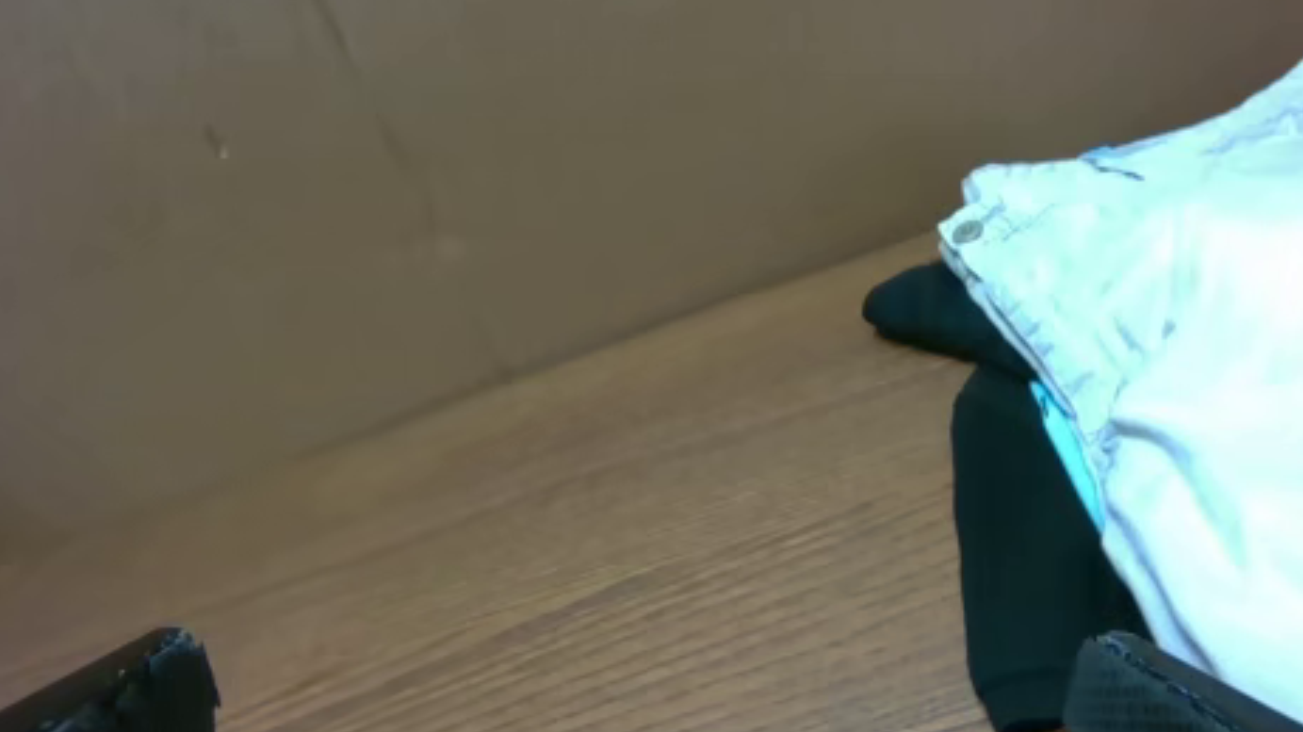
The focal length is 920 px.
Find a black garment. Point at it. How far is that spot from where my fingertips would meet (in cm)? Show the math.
Where the fingertips would meet: pixel (637, 683), depth ≈ 9.5 cm
Black garment: pixel (920, 309), depth ≈ 49.3 cm
Ahead = object depth − fingertip depth = 49.3 − 9.5 = 39.8 cm
Right of the fingertips ≈ 15.1 cm
Down from the fingertips ≈ -5.5 cm
Straight-line distance = √(ahead² + right² + down²) = √(39.8² + 15.1² + (-5.5)²) = 42.9 cm
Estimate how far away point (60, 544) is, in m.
0.700
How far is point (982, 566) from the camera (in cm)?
33.0
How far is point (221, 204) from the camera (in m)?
0.585
